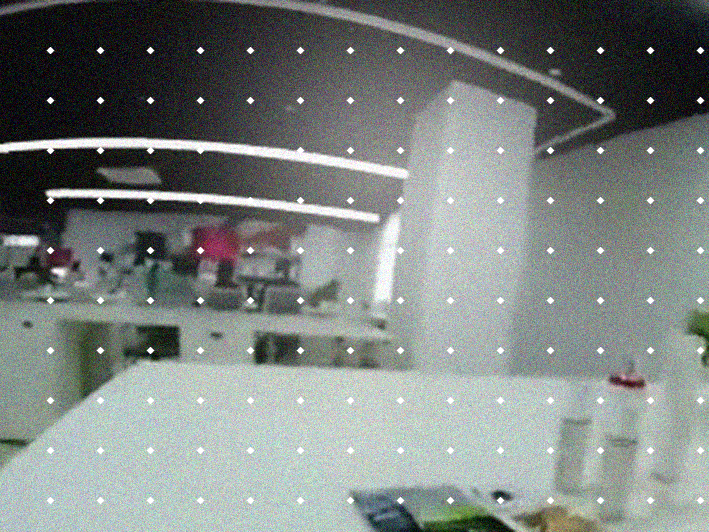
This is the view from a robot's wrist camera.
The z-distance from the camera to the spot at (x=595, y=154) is 3.12 m.
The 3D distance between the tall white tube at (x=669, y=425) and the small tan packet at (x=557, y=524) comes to 0.17 m.
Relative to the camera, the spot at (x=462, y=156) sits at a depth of 3.03 m.
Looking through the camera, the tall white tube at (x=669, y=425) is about 0.36 m away.
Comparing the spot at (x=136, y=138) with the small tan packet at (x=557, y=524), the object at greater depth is the spot at (x=136, y=138).
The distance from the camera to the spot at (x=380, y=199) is 5.31 m.
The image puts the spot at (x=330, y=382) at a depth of 0.95 m.
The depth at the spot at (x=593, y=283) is 2.91 m.
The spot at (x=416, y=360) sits 2.93 m from the camera.
